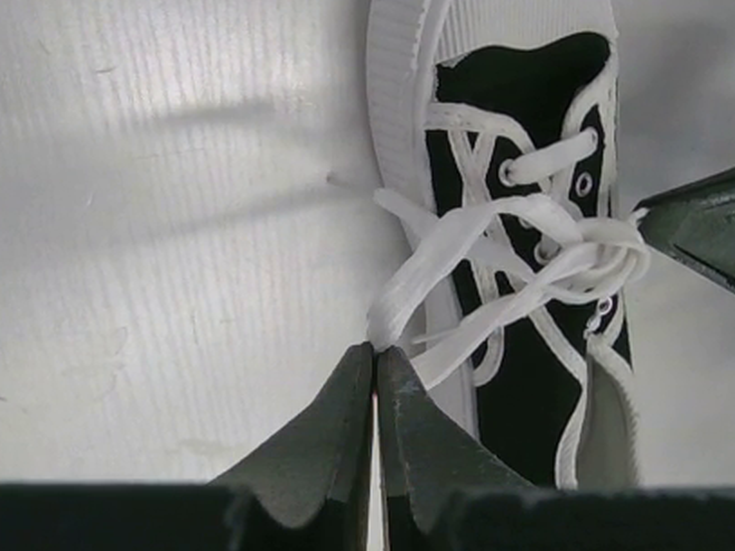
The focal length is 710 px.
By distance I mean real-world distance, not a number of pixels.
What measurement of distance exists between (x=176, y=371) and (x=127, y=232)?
53 millimetres

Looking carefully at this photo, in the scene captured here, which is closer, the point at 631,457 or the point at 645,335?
the point at 631,457

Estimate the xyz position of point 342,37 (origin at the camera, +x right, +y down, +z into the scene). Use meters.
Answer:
(-0.008, -0.080, 0.237)

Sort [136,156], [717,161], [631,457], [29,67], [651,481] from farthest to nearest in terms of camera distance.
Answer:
1. [651,481]
2. [717,161]
3. [631,457]
4. [136,156]
5. [29,67]

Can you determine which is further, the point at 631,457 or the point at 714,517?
the point at 631,457

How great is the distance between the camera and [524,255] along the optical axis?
0.23m

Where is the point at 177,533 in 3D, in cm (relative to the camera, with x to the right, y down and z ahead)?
(-0.9, 1.2, 3.2)

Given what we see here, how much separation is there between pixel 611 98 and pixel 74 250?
190 millimetres

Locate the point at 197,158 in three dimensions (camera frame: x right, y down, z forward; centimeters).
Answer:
(-5.4, -3.7, 22.6)

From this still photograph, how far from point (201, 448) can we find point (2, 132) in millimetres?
129

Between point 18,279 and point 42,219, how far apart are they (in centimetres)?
1.9

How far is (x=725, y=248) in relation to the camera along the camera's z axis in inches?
9.98

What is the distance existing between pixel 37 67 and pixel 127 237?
0.06 meters

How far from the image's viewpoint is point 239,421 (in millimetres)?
267

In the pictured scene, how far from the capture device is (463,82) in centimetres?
22.2

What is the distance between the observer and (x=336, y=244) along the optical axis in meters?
0.26

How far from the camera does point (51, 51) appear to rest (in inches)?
7.73

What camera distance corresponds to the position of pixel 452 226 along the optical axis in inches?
6.66

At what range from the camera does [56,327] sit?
22.2 centimetres

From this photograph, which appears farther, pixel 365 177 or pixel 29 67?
pixel 365 177

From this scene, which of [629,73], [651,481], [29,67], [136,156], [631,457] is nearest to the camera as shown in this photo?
[29,67]

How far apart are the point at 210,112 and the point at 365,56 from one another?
58mm

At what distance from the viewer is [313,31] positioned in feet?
0.76
